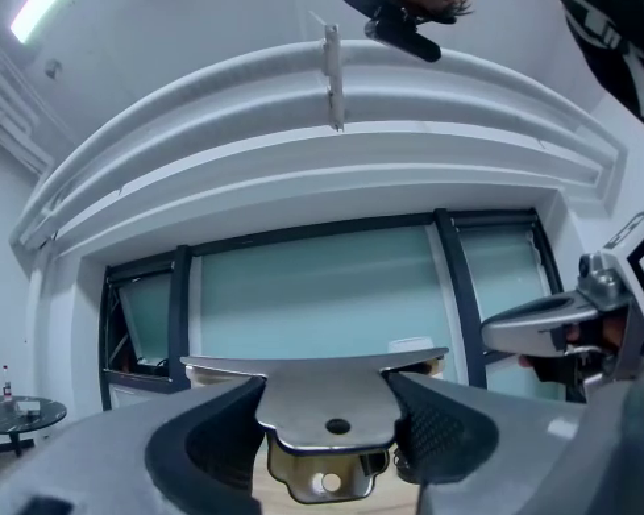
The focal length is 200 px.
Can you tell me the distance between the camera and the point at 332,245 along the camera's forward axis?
1191 mm

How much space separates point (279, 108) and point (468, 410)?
947 mm

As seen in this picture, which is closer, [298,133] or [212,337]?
[298,133]

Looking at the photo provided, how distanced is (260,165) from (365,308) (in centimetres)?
93.5

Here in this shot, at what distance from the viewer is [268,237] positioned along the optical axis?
118.2 cm

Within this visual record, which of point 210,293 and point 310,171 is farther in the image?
point 210,293

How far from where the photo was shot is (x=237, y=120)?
714 millimetres

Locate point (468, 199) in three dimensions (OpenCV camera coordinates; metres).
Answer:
(0.855, -0.363, 1.008)

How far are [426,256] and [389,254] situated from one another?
231 millimetres

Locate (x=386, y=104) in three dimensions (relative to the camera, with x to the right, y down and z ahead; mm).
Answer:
(259, -638, 707)

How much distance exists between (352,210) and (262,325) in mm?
816

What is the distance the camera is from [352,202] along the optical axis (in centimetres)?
99.9

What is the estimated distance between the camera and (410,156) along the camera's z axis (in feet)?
3.12

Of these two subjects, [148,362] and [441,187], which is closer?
[441,187]

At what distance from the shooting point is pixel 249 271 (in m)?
1.18

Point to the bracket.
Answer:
[323,412]

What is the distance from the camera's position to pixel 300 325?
104.1cm

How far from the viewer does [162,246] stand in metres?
1.14
